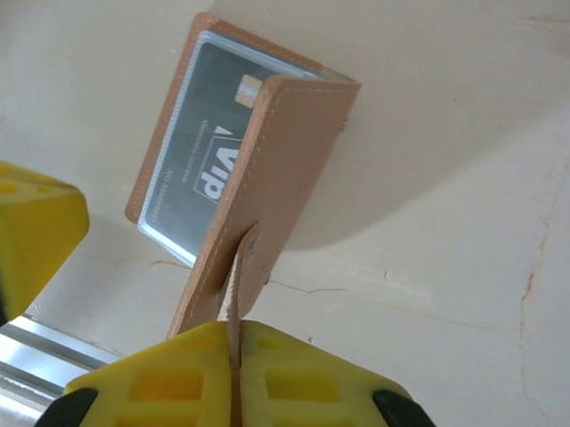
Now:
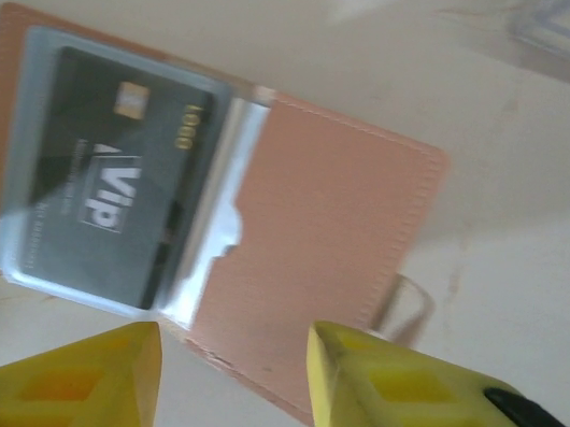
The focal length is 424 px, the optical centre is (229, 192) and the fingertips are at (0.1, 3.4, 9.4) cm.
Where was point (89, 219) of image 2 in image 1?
[201, 190]
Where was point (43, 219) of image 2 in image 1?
[168, 183]
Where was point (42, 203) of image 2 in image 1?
[169, 170]
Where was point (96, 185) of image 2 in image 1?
[211, 161]
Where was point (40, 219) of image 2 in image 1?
[166, 183]
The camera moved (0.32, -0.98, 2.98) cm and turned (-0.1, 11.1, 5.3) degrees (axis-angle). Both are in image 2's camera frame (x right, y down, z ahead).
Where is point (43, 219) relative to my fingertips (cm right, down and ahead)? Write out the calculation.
Same point in image 1: (168, 183)
Lens distortion: small
Without the rotation = (168, 183) rotated by (0.1, -11.1, -5.3) degrees = (80, 192)
Parallax in x = 80 - 43 = 37 px
Pixels from centre = 80 - 229 = -149 px
Depth = (focal length × move right - pixels from centre × move ahead) / parallax = (424 × 0.32 - (-149) × 2.98) / 37 = (135.68 - (-444.02)) / 37 = 579.7 / 37 = 15.7 cm
Right of the camera = (x - centre x) × depth / focal length = (43 - 229) × 15.7 / 424 = -6.9 cm
Down from the camera = (y - centre y) × depth / focal length = (219 - 192) × 15.7 / 424 = 1.0 cm
Offset = (right, down, depth) - fingertips = (-6.9, 1.0, 15.7) - (0.1, 3.4, 9.4) = (-7.0, -2.4, 6.3) cm
Is that point where the fingertips would close? no
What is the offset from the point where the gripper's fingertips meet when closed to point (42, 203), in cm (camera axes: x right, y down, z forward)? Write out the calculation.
Same point in image 1: (169, 170)
Lens distortion: small
Without the rotation = (169, 170) rotated by (0.1, -11.1, -5.3) degrees = (80, 178)
Parallax in x = 80 - 42 = 38 px
Pixels from centre = 80 - 229 = -149 px
Depth = (focal length × move right - pixels from centre × move ahead) / parallax = (424 × 0.32 - (-149) × 2.98) / 38 = (135.68 - (-444.02)) / 38 = 579.7 / 38 = 15.3 cm
Right of the camera = (x - centre x) × depth / focal length = (42 - 229) × 15.3 / 424 = -6.7 cm
Down from the camera = (y - centre y) × depth / focal length = (203 - 192) × 15.3 / 424 = 0.4 cm
Offset = (right, down, depth) - fingertips = (-6.7, 0.4, 15.3) - (0.1, 3.4, 9.4) = (-6.8, -3.0, 5.9) cm
Is that point where the fingertips would close? no
